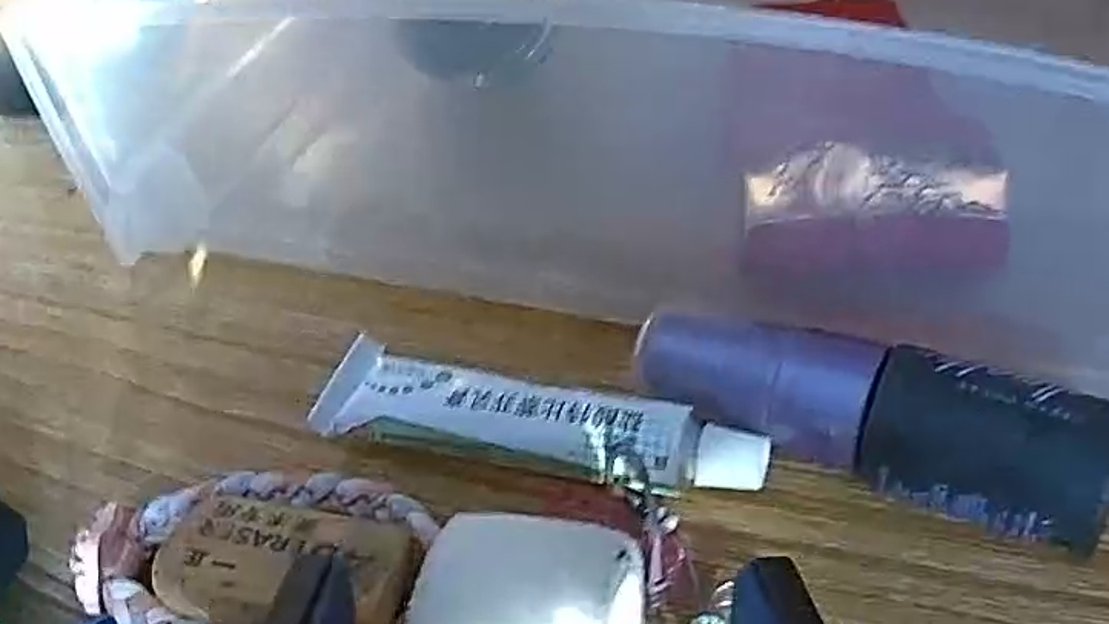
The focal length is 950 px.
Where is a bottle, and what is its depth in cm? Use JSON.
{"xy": [993, 448], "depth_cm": 13.5}
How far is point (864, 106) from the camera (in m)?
0.133
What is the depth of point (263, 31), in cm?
16.4
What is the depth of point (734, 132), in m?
0.146
